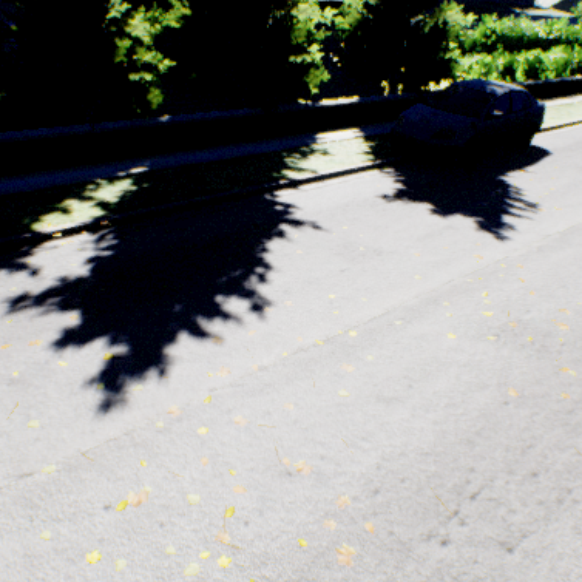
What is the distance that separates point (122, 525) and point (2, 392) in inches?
76.4

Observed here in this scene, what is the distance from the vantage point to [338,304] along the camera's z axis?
6.05 metres

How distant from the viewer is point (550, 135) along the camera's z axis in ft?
50.4

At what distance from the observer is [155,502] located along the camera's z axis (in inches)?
142

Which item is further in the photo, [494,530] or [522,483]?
[522,483]

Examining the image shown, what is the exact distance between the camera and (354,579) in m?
3.18

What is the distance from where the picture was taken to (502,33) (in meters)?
29.2

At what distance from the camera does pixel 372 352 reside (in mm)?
5237

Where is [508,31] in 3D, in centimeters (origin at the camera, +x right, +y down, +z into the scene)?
(1278, -1525, 2863)

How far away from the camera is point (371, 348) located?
17.4 ft

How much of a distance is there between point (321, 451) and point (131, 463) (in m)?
1.50

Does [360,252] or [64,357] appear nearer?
[64,357]

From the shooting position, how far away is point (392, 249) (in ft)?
24.6

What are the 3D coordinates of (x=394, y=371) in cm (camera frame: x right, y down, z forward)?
(104, 80, 498)

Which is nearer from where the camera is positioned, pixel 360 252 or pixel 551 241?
pixel 360 252

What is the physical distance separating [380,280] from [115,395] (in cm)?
368

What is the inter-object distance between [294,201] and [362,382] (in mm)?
5149

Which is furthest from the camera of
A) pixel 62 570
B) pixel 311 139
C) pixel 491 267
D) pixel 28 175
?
pixel 311 139

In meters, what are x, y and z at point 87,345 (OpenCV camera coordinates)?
(-2.13, 0.56, 5.17)

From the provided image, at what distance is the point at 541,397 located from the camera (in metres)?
4.73

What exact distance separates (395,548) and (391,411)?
1.31 meters

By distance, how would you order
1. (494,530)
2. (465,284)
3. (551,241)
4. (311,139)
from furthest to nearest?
(311,139) → (551,241) → (465,284) → (494,530)

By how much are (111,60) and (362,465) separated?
9.91 m
